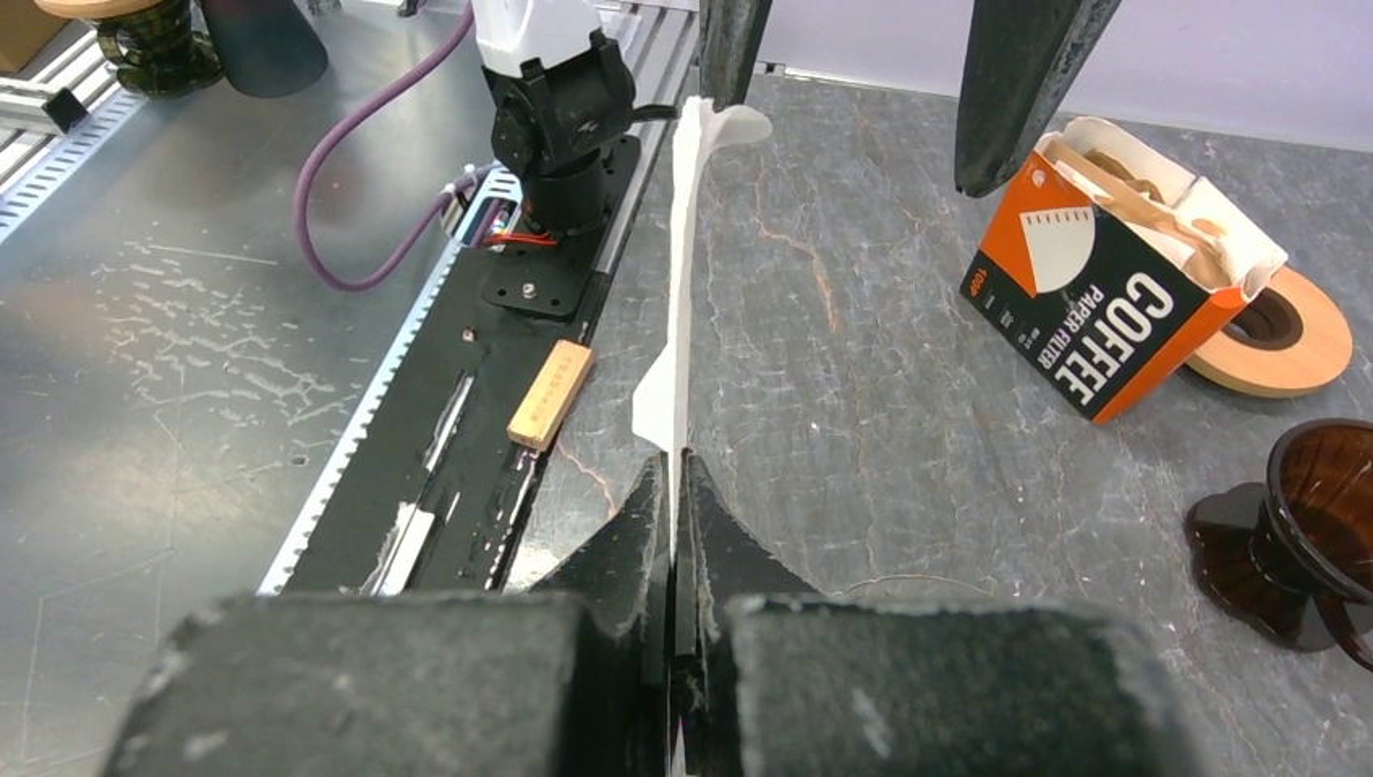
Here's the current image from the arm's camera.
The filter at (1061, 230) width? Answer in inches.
1.6 inches.
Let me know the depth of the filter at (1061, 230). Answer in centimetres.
41.2 centimetres.
